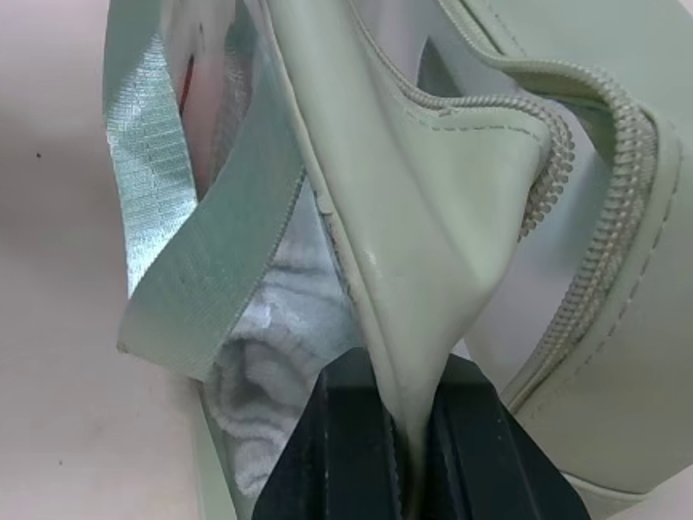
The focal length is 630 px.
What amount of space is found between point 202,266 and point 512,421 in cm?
8.1

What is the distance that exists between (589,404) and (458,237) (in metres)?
0.037

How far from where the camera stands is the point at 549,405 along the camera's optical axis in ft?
0.315

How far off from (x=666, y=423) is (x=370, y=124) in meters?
0.070

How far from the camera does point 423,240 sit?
7.7 centimetres

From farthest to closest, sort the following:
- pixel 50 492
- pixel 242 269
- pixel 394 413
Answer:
1. pixel 50 492
2. pixel 242 269
3. pixel 394 413

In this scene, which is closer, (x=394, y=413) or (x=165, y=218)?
(x=394, y=413)

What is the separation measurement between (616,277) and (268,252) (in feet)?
0.214

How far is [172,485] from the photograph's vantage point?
0.181 meters

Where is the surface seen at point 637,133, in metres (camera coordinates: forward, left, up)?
(0.078, -0.035, 0.015)

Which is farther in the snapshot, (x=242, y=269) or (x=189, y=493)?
(x=189, y=493)

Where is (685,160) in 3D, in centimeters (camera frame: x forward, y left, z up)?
(8.0, -4.2, 1.2)

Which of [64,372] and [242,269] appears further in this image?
[64,372]

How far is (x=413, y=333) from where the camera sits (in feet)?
0.240

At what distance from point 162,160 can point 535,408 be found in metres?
0.131

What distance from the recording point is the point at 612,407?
0.321ft

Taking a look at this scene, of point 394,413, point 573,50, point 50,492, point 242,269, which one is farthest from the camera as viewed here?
point 50,492

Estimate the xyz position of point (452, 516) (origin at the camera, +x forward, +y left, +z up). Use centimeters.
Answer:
(6.2, -1.1, -2.6)

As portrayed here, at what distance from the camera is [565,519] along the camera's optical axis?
6.3cm

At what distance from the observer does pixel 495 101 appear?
0.291ft

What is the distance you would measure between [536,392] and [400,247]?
0.116 feet

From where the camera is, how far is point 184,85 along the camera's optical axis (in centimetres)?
19.3

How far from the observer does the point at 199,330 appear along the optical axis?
13.8 cm
